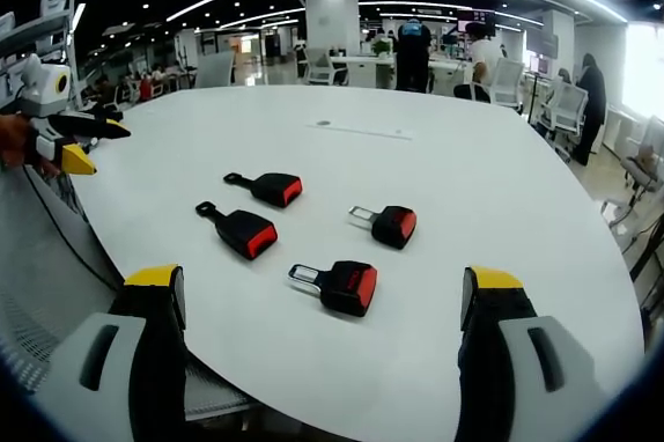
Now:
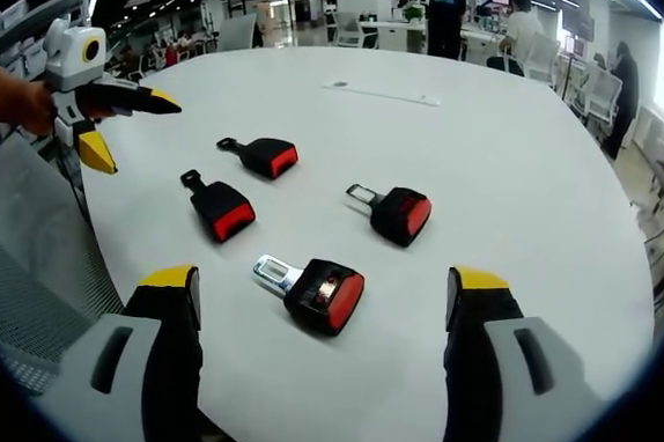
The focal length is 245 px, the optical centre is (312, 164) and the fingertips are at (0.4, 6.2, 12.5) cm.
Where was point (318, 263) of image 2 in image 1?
[341, 263]
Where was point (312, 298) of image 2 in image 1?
[343, 287]
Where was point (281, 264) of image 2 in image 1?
[310, 270]
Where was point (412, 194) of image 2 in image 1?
[401, 210]
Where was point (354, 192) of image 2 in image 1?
[355, 212]
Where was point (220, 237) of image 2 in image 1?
[251, 255]
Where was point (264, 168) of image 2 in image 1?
[276, 198]
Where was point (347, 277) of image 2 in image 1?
[366, 270]
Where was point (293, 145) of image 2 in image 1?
[298, 178]
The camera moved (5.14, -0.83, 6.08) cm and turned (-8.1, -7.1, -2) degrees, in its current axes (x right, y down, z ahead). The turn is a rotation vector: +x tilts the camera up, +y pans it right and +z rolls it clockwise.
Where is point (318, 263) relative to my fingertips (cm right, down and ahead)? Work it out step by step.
Same point in image 1: (341, 263)
Lens distortion: small
With the camera's turn undone = (341, 263) rotated by (8.1, 7.1, 2) degrees = (368, 228)
Shift in x = 368 − 318 = 50 px
Pixels from centre = 368 − 312 = 56 px
Depth = (focal length × move right − pixels from centre × move ahead) ÷ shift = (245 × 5.14 − 56 × 6.08) ÷ 50 = (1259.3 − 340.48) ÷ 50 = 918.82 ÷ 50 = 18.4 cm
Right of the camera ≈ 0.5 cm
Down from the camera ≈ 7.8 cm
Offset = (right, down, depth) − fingertips = (0.5, 7.8, 18.4) − (0.4, 6.2, 12.5) = (0.1, 1.6, 5.9) cm
Would closing now pinch that exact spot? no
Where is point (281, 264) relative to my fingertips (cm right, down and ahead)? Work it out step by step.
Same point in image 1: (310, 270)
Lens distortion: small
With the camera's turn undone = (310, 270) rotated by (8.1, 7.1, 2) degrees = (337, 232)
Shift in x = 337 − 281 = 56 px
Pixels from centre = 337 − 312 = 25 px
Depth = (focal length × move right − pixels from centre × move ahead) ÷ shift = (245 × 5.14 − 25 × 6.08) ÷ 56 = (1259.3 − 152) ÷ 56 = 1107.3 ÷ 56 = 19.8 cm
Right of the camera ≈ -2.6 cm
Down from the camera ≈ 8.6 cm
Offset = (right, down, depth) − fingertips = (-2.6, 8.6, 19.8) − (0.4, 6.2, 12.5) = (-3.0, 2.4, 7.3) cm
Would closing now pinch that exact spot? no
